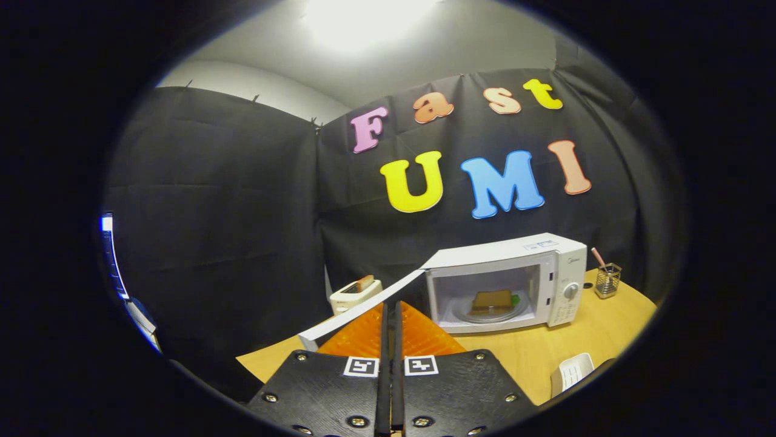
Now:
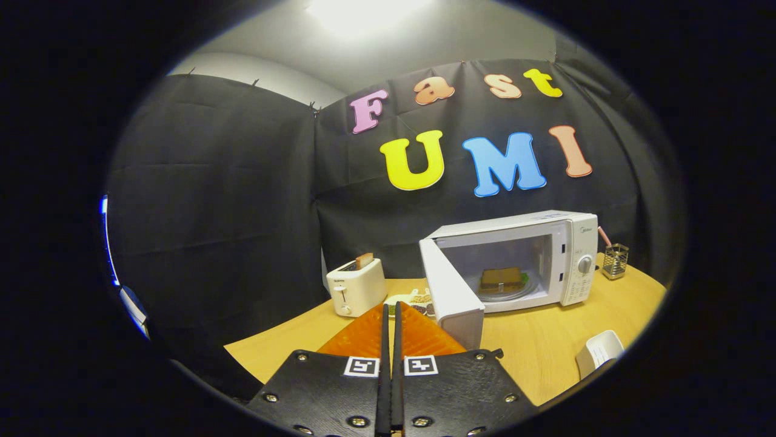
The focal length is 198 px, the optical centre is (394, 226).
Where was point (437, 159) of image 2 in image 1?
[436, 182]
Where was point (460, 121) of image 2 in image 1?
[459, 140]
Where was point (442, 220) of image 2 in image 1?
[440, 243]
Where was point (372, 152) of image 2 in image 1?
[373, 172]
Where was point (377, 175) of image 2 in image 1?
[378, 197]
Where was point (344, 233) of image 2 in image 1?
[347, 252]
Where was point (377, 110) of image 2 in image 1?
[377, 129]
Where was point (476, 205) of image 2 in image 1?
[474, 227]
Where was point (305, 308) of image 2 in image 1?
[310, 324]
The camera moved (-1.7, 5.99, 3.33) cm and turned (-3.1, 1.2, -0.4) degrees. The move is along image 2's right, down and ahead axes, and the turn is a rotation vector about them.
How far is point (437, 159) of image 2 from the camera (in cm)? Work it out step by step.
In image 1: (436, 182)
Lens distortion: too large to triangulate
Depth by eye ≈ 83.8 cm
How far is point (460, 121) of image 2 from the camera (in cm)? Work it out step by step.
In image 1: (459, 140)
Lens distortion: too large to triangulate
Depth by eye ≈ 77.1 cm
